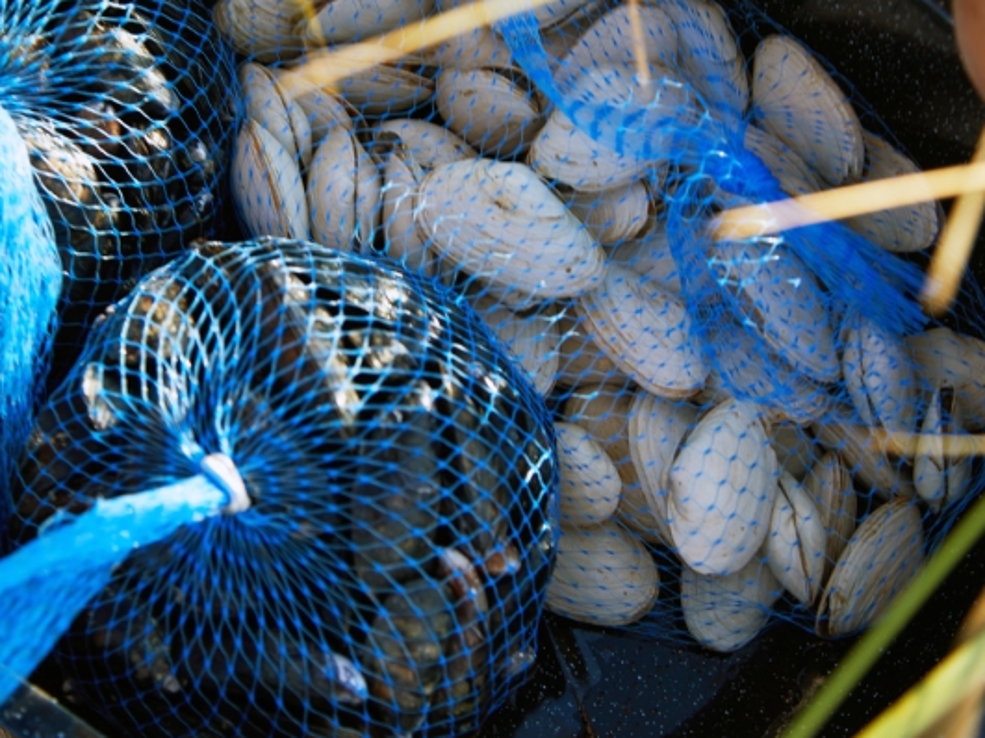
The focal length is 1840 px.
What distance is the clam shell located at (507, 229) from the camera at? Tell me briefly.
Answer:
I'd estimate 19.3 inches.
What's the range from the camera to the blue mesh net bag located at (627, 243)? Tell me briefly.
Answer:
The depth is 20.5 inches.
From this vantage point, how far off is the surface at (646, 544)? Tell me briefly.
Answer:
I'd estimate 20.3 inches.
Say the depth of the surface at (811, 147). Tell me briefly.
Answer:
It's 20.3 inches away.
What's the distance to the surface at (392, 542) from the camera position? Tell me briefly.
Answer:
Somewhere near 17.1 inches.
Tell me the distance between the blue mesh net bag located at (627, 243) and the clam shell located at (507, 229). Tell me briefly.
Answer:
The distance is about 1.8 inches.
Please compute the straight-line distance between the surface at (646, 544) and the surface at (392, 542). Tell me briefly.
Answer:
It comes to 4.2 inches.
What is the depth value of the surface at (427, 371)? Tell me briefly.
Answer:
17.6 inches.
